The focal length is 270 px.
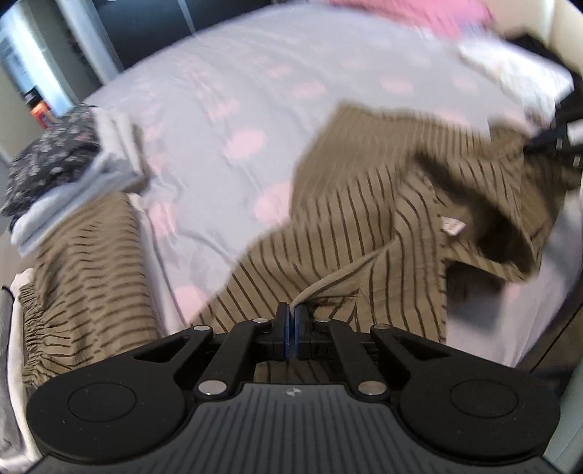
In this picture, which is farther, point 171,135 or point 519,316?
point 171,135

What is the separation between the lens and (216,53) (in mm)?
632

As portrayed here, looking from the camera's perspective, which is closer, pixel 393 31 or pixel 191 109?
pixel 191 109

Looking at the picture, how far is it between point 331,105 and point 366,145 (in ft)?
0.399

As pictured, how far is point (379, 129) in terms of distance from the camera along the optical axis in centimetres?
34.8

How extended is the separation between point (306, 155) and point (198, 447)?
1.085 feet

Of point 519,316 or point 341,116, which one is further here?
point 341,116

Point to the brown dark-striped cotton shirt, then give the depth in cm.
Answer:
(368,204), 23.9 cm

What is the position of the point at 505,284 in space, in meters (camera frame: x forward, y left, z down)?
(0.220, -0.217, 0.042)

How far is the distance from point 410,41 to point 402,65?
200mm

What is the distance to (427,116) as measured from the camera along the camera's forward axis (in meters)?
0.360

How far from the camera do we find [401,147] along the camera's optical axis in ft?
1.059

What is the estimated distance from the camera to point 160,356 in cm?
7.1

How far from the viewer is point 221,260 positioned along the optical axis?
0.278 m

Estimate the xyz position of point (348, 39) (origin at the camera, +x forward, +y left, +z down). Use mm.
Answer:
(564, -136, -551)

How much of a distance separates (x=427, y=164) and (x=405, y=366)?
0.573ft

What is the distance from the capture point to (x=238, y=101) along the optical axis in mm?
442

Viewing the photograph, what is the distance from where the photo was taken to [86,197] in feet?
0.960
